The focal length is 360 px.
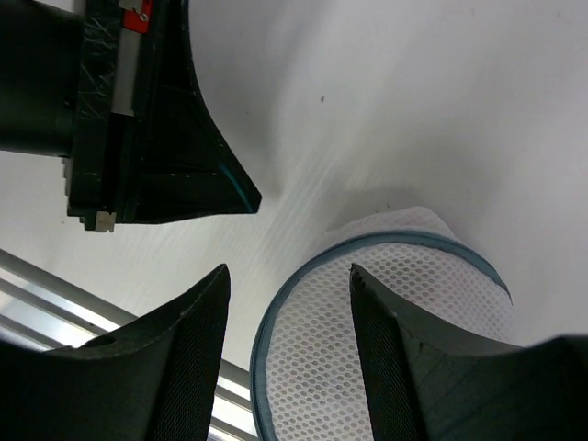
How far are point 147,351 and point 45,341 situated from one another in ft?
0.93

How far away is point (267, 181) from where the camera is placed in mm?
245

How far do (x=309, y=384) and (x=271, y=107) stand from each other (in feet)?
0.55

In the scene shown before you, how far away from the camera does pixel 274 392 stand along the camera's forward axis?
185 millimetres

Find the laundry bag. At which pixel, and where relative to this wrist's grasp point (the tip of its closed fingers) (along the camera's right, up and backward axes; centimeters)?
(317,354), offset (1.5, -4.6, -3.2)

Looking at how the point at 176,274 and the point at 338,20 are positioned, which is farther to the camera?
the point at 176,274

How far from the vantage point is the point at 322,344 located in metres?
0.18

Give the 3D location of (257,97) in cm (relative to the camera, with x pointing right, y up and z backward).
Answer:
(-2.2, 8.0, -23.2)

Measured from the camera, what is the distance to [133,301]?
0.27 meters

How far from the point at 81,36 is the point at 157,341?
11.1 cm

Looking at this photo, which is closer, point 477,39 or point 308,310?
point 308,310

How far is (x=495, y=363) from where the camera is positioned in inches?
1.72

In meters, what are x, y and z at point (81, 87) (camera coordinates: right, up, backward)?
(-0.070, 0.044, -0.118)

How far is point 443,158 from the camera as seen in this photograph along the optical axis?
0.24 metres

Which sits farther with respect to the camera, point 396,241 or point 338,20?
point 338,20

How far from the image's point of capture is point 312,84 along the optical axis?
0.748ft

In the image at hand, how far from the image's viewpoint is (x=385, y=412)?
9.1 centimetres
